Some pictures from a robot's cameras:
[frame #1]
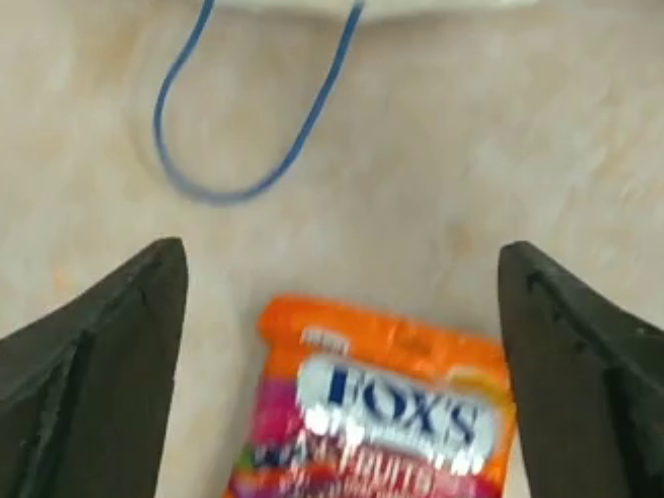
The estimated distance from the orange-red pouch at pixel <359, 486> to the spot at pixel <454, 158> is 7.1 inches.
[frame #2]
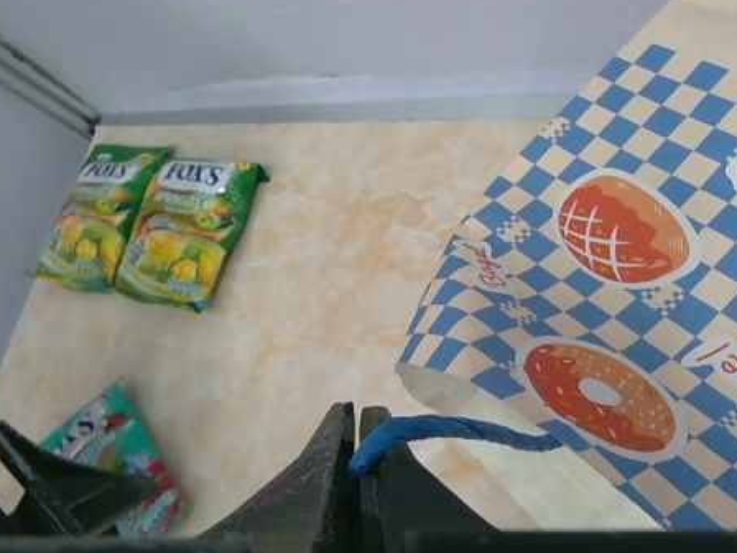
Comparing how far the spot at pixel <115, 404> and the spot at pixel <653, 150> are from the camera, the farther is the spot at pixel <115, 404>.
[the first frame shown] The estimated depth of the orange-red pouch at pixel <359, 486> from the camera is 13.9 inches.
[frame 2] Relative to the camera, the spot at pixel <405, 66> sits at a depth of 21.4 inches.
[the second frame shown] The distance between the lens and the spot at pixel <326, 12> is 20.2 inches.
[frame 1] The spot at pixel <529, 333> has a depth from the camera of 5.0 inches.
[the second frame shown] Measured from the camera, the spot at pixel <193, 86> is 27.4 inches away.
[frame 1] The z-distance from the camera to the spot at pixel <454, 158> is 17.0 inches.
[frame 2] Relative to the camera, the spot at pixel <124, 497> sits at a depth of 17.8 inches.
